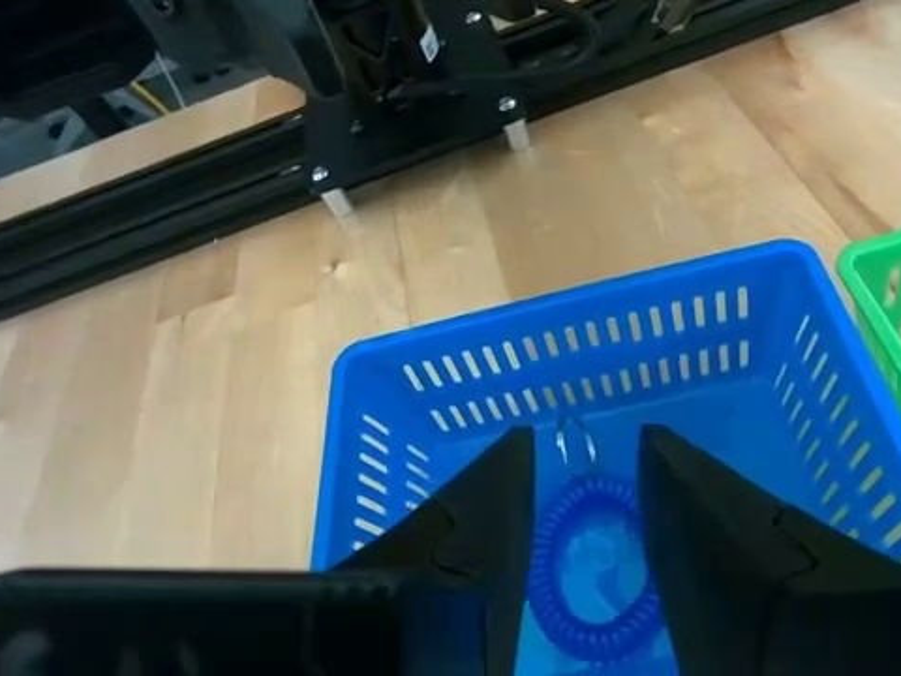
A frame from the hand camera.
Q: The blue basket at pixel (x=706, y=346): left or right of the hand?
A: right
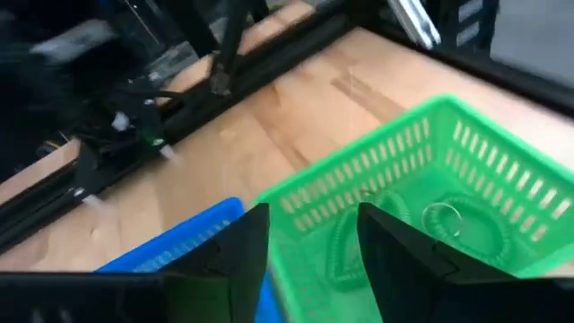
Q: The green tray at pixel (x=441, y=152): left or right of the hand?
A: right
